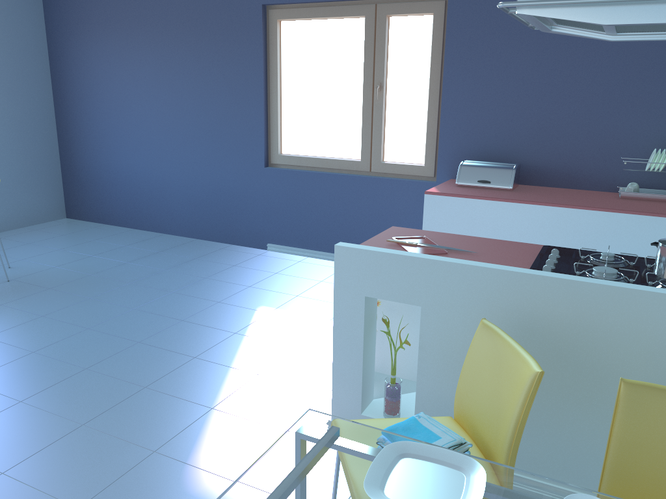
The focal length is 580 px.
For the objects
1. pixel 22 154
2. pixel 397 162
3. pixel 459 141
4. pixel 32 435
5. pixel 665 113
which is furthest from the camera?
pixel 22 154

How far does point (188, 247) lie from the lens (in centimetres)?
502

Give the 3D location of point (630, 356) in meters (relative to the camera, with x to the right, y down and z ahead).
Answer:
(0.91, 0.33, 1.76)

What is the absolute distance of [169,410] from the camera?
8.19 feet

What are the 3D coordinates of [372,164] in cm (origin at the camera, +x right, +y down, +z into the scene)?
(30, -65, 441)

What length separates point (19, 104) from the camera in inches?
214

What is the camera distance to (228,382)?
2.75 m

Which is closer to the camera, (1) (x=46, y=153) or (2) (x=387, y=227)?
(2) (x=387, y=227)

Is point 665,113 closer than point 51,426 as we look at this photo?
No

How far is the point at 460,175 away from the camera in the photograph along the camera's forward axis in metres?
3.77

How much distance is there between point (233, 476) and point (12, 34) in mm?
4951

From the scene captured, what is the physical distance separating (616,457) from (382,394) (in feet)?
3.77

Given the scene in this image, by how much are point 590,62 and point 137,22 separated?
371 cm

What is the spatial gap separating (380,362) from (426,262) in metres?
0.76

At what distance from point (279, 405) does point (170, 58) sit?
357 cm

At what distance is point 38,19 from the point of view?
215 inches

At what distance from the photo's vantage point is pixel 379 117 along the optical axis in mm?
4294

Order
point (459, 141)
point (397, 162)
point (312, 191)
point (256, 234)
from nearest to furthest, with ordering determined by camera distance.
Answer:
1. point (459, 141)
2. point (397, 162)
3. point (312, 191)
4. point (256, 234)

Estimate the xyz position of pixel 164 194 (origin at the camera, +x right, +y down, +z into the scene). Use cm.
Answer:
(-157, -51, 537)

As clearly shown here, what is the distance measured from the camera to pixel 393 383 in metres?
2.20

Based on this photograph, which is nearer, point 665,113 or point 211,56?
point 665,113

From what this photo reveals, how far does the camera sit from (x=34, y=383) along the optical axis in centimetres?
271

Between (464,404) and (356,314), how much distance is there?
22.6 inches
